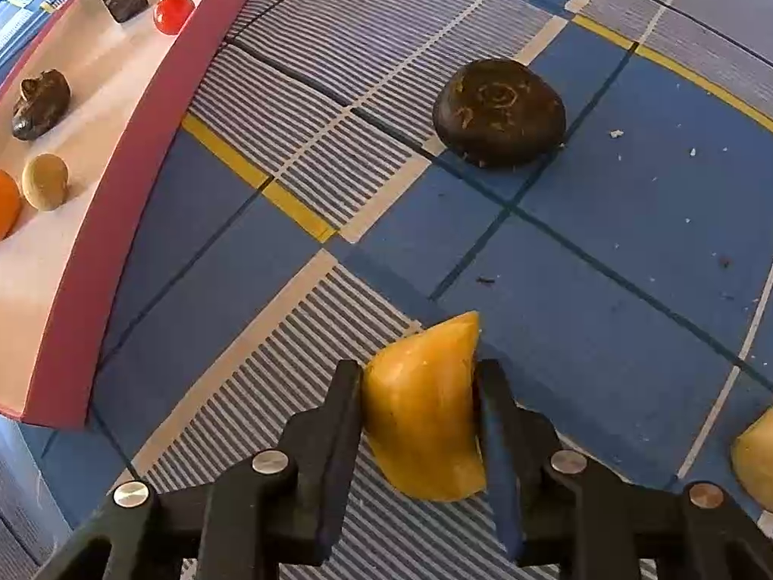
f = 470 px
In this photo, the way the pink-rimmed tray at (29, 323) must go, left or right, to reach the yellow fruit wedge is right.
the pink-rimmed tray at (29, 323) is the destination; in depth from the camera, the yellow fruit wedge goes farther
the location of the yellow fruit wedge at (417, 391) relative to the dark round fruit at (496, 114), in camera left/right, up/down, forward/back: 2.6 cm to the left, 7.7 cm down and 4.4 cm back
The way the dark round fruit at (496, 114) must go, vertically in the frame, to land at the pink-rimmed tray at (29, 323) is down.
